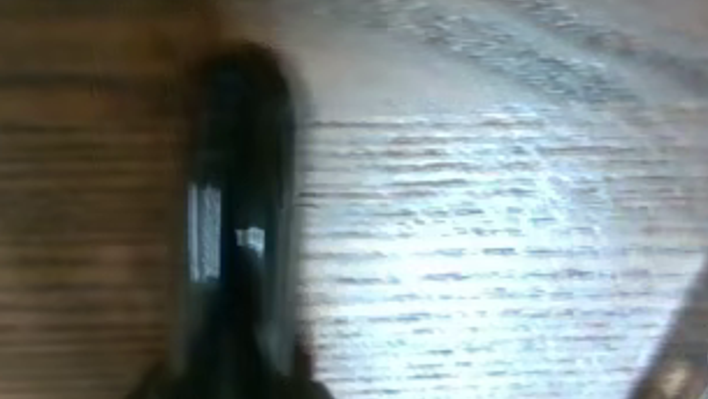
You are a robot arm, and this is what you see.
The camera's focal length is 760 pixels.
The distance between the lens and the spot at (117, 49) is three inches.
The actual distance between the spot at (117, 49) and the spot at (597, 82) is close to two inches.
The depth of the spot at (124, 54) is three inches.
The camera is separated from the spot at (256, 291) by three inches.
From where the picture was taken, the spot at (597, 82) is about three inches away.
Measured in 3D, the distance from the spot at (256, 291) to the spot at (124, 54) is one inch.
